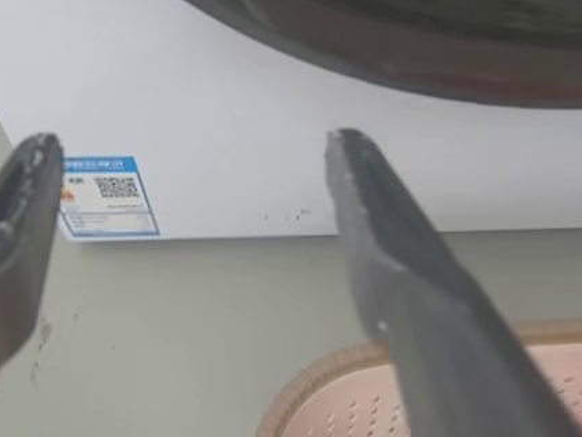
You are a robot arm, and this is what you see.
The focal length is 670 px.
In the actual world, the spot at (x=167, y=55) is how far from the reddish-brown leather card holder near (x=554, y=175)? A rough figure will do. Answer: I can't see the reddish-brown leather card holder here.
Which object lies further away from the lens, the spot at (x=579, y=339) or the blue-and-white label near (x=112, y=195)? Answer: The blue-and-white label near (x=112, y=195).
